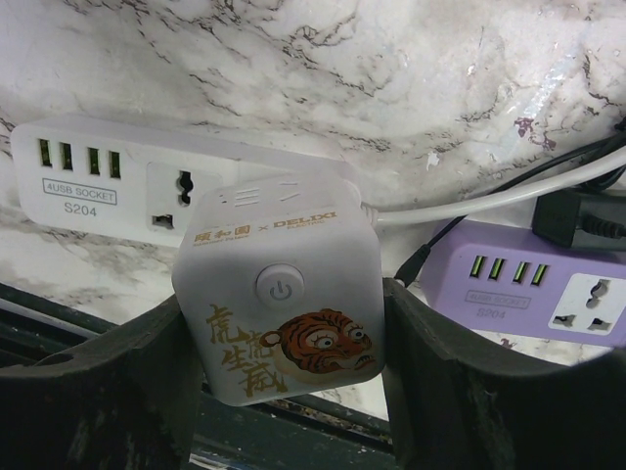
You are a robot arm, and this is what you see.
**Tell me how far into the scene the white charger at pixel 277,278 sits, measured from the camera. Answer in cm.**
10.2

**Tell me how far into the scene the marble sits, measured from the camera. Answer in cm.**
18.2

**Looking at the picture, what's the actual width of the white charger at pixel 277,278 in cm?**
5.7

